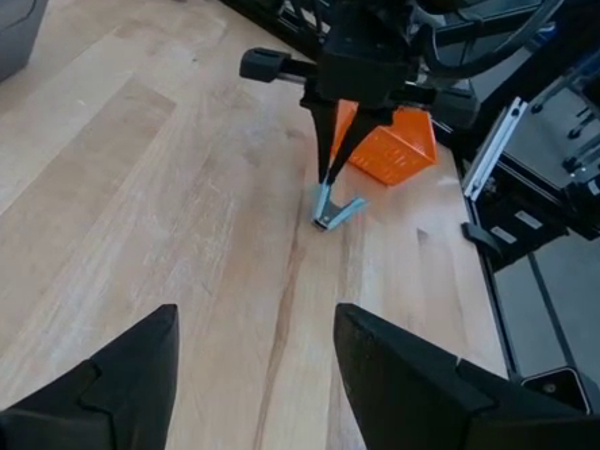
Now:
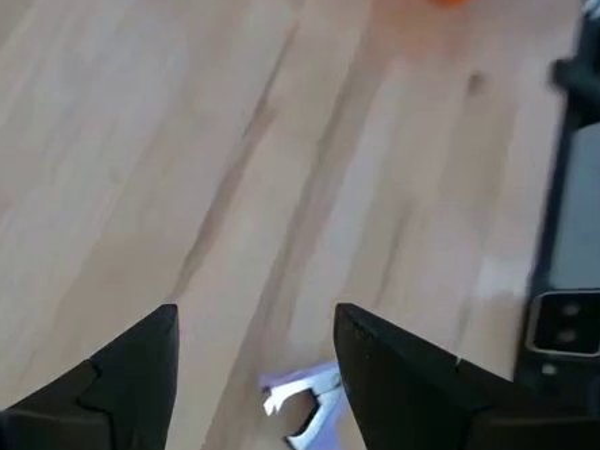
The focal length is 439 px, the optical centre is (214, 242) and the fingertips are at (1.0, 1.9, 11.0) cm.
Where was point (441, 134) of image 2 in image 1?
[412, 269]
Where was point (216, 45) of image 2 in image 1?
[256, 204]
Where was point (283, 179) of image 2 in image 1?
[322, 297]
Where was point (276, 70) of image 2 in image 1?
[297, 222]
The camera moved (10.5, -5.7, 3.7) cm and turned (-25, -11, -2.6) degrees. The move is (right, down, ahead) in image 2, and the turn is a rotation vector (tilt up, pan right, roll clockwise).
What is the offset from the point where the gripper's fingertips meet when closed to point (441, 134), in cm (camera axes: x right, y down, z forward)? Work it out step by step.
Match in image 1: (412, 269)
Lens distortion: small
Corrected for the turn = (412, 269) rotated by (25, 11, 2.6) degrees = (548, 73)
Disparity in x = 548 − 441 = 107 px
Pixels from centre = 548 − 214 = 334 px
Depth = (focal length × move right − pixels from centre × move ahead) ÷ disparity = (439 × 10.5 − 334 × 3.7) ÷ 107 = (4609.5 − 1235.8) ÷ 107 = 3373.7 ÷ 107 = 31.5 cm
Right of the camera = (x − centre x) × depth ÷ focal length = (441 − 214) × 31.5 ÷ 439 = 16.3 cm
Down from the camera = (y − centre y) × depth ÷ focal length = (134 − 242) × 31.5 ÷ 439 = -7.7 cm
From the fingertips = (right, down, depth) − fingertips = (16.3, -7.7, 31.5) − (1.0, 1.9, 11.0) = (15.3, -9.6, 20.5) cm
Between the fingers? no
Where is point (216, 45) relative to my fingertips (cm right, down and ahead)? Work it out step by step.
Match in image 1: (256, 204)
Lens distortion: small
Corrected for the turn = (256, 204) rotated by (25, 11, 2.6) degrees = (366, -13)
Disparity in x = 366 − 216 = 150 px
Pixels from centre = 366 − 214 = 152 px
Depth = (focal length × move right − pixels from centre × move ahead) ÷ disparity = (439 × 10.5 − 152 × 3.7) ÷ 150 = (4609.5 − 562.4) ÷ 150 = 4047.1 ÷ 150 = 27.0 cm
Right of the camera = (x − centre x) × depth ÷ focal length = (216 − 214) × 27.0 ÷ 439 = 0.1 cm
Down from the camera = (y − centre y) × depth ÷ focal length = (45 − 242) × 27.0 ÷ 439 = -12.1 cm
From the fingertips = (right, down, depth) − fingertips = (0.1, -12.1, 27.0) − (1.0, 1.9, 11.0) = (-0.9, -14.0, 16.0) cm
Between the fingers? no
